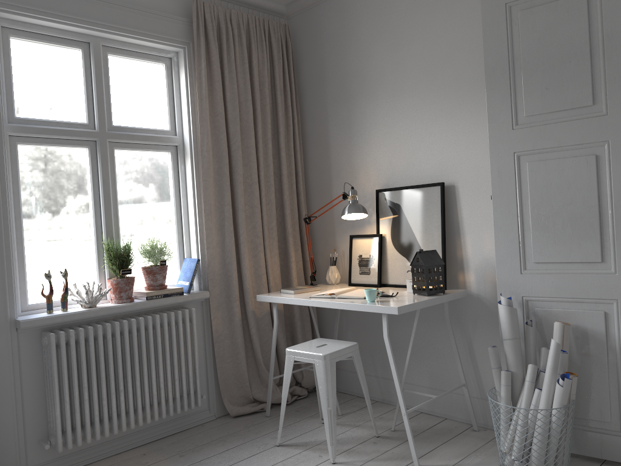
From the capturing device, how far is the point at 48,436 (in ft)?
9.05

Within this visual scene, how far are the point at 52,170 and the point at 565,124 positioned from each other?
2641 millimetres

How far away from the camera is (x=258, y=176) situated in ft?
11.9

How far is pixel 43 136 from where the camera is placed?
2863mm

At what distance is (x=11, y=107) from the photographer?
9.11 ft

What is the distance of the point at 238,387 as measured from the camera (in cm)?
348

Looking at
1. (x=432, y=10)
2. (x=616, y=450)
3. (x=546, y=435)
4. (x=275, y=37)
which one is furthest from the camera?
(x=275, y=37)

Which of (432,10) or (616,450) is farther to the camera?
(432,10)

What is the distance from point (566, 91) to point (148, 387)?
2645 mm

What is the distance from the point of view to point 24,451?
266cm

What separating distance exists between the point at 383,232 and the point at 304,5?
5.68 feet

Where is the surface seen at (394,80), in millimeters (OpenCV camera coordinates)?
(521, -935, 3339)

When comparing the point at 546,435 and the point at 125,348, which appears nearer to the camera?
the point at 546,435

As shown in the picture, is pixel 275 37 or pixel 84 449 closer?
pixel 84 449

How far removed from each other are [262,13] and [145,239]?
1.83 m

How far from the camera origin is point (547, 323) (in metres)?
2.62

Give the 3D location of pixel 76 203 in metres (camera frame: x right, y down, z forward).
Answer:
(-1.31, -0.15, 3.01)

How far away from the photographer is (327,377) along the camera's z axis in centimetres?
274

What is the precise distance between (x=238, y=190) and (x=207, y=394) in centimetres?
132

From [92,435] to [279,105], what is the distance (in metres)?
2.34

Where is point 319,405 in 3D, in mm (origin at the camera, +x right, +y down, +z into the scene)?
(56, 1038, 3211)

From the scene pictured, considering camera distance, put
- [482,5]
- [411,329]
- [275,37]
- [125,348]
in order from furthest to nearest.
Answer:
[275,37]
[411,329]
[125,348]
[482,5]

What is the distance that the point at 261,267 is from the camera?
3.57 metres
